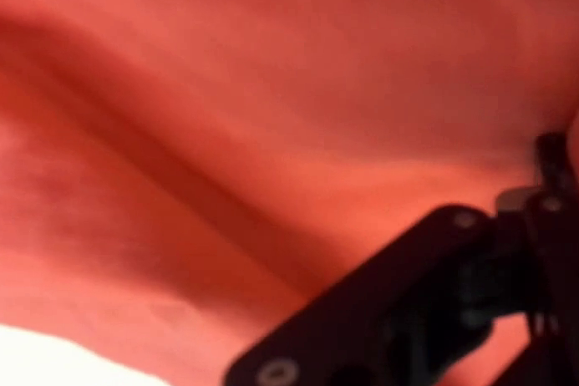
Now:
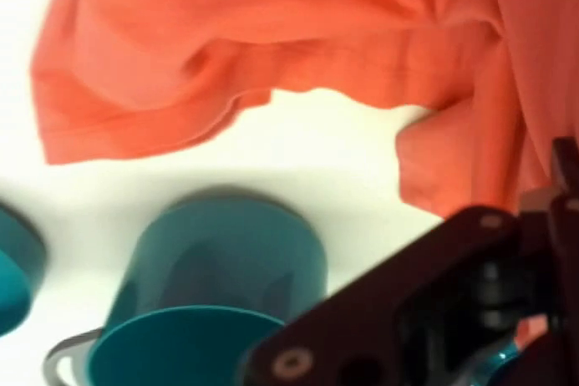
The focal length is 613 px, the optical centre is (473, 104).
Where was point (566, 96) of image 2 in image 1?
moved
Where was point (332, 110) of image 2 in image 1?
[75, 362]
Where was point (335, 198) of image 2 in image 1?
out of view
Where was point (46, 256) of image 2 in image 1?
out of view
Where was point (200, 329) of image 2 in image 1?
out of view
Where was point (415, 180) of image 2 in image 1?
out of view
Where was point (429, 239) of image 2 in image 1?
on the gripper
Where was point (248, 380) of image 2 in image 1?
on the gripper
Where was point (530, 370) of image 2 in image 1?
on the gripper
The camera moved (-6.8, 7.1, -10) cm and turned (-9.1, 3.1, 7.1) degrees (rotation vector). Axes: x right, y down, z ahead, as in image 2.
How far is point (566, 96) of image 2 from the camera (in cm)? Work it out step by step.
Same point in image 1: it moved, so can't triangulate
Depth ≈ 16.0 cm
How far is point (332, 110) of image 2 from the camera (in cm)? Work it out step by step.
Same point in image 1: (75, 362)
Lens distortion: small
With the camera's turn undone = (75, 362) rotated by (9.1, -3.1, -7.1) degrees = (80, 308)
Shift in x = 80 − 332 = -252 px
Pixels from centre = 80 − 473 = -393 px
Depth = (focal length × move right − pixels from centre × move ahead) / shift = (613 × (-6.8) − (-393) × (-10)) / (-252) = (-4168.4 − 3930) / (-252) = -8098.4 / (-252) = 32.1 cm
